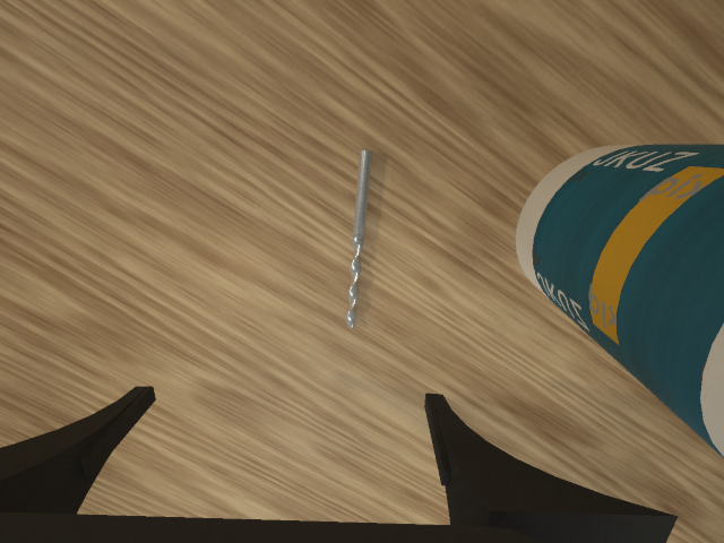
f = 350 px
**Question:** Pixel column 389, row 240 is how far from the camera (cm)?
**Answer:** 12.9 cm.

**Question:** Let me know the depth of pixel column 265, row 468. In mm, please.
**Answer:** 172 mm.

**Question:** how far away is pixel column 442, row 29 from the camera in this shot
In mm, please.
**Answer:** 105 mm.

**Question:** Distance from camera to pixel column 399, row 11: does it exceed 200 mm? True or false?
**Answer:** False.

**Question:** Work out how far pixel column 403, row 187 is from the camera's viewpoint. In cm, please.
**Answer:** 12.2 cm.

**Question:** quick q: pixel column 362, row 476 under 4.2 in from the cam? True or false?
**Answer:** False.

